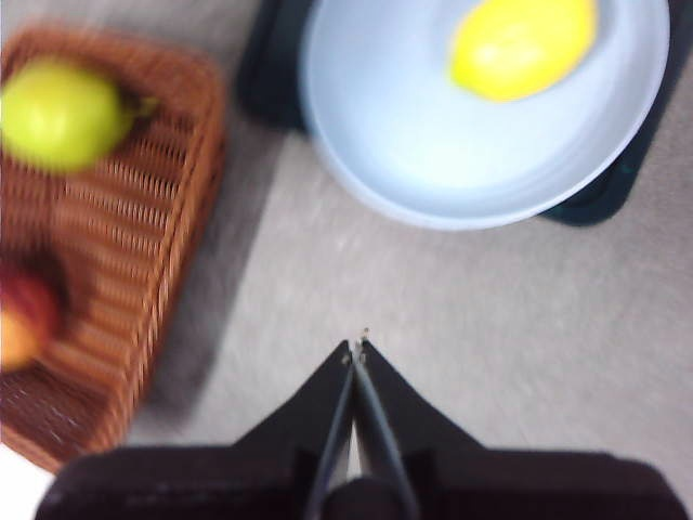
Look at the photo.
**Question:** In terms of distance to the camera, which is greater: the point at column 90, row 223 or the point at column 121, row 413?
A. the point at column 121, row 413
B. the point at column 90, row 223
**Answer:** B

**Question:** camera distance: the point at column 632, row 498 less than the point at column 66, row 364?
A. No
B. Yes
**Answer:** B

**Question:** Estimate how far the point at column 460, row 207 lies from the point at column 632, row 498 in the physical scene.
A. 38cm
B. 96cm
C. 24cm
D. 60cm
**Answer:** C

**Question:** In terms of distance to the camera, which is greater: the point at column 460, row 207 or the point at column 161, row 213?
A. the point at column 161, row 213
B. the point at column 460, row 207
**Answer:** A

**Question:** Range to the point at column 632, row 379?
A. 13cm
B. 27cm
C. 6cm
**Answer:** B

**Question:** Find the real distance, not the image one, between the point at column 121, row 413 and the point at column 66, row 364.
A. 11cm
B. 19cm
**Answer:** A

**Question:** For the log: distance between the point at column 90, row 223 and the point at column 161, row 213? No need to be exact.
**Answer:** 6cm

